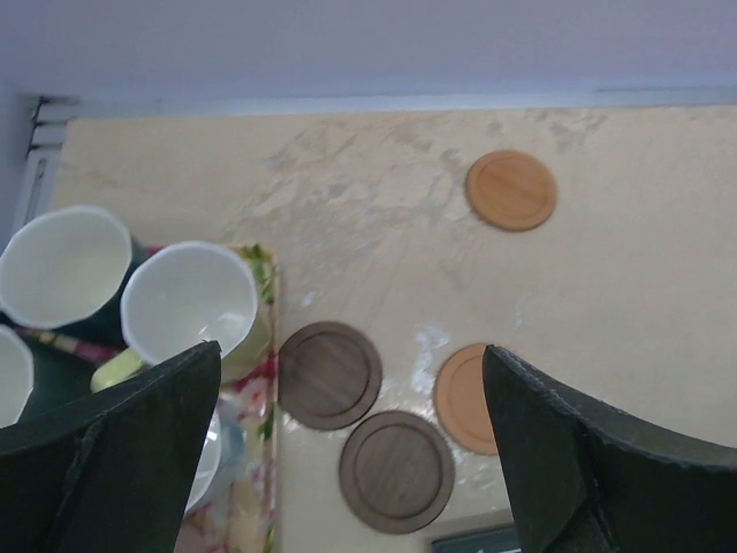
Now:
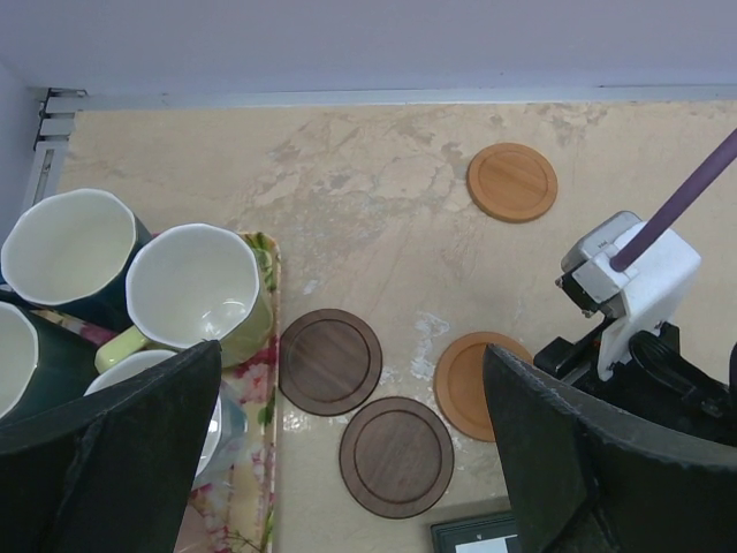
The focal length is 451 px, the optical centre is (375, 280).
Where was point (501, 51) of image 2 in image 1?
[500, 56]
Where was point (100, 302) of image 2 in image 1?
[95, 324]
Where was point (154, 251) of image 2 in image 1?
[150, 271]
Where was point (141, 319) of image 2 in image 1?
[137, 340]
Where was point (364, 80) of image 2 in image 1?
[361, 85]
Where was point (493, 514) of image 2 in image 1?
[494, 528]
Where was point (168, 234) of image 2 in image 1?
[164, 253]
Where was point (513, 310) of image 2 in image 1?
[512, 321]
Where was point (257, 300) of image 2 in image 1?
[254, 318]
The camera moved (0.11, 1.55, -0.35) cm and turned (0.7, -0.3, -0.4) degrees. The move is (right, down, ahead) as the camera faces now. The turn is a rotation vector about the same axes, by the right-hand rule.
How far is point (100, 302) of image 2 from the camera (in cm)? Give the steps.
Match in image 1: (95, 324)
Lens distortion: small
With the camera's turn undone = (95, 324) rotated by (-0.7, 0.3, 0.4) degrees = (98, 327)
Parallax in y = 327 − 302 = 25 px
Pixels from centre = 327 − 280 = 47 px
Depth = (focal length × move down − pixels from centre × move ahead) ÷ parallax = (451 × 1.55 − 47 × (-0.35)) ÷ 25 = (699.05 − (-16.45)) ÷ 25 = 715.5 ÷ 25 = 28.6 cm
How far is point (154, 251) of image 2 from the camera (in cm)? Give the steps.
Match in image 1: (150, 271)
Lens distortion: small
With the camera's turn undone = (150, 271) rotated by (-0.7, 0.3, 0.4) degrees = (153, 275)
Parallax in y = 275 − 251 = 24 px
Pixels from centre = 275 − 280 = -5 px
Depth = (focal length × move down − pixels from centre × move ahead) ÷ parallax = (451 × 1.55 − (-5) × (-0.35)) ÷ 24 = (699.05 − 1.75) ÷ 24 = 697.3 ÷ 24 = 29.1 cm
